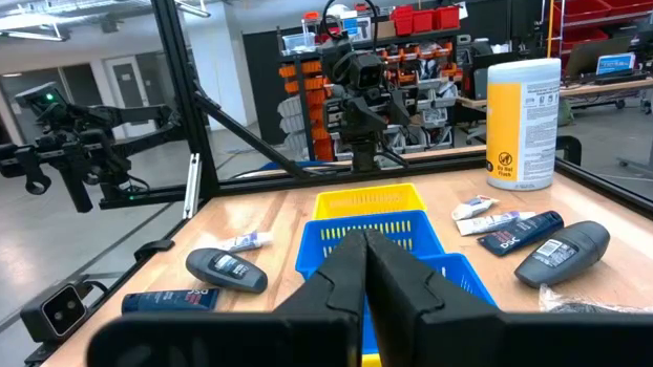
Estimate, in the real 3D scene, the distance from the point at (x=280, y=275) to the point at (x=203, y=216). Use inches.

The real-world distance between the point at (x=280, y=275) and the point at (x=203, y=216) is approximately 12.2 inches.

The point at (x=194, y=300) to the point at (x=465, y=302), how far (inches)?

Taking depth into account, the point at (x=194, y=300) and the point at (x=465, y=302) are 15.7 inches apart.

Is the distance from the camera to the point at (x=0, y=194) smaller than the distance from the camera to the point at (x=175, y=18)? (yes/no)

No.

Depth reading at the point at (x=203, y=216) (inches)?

The point at (x=203, y=216) sits 26.9 inches from the camera.

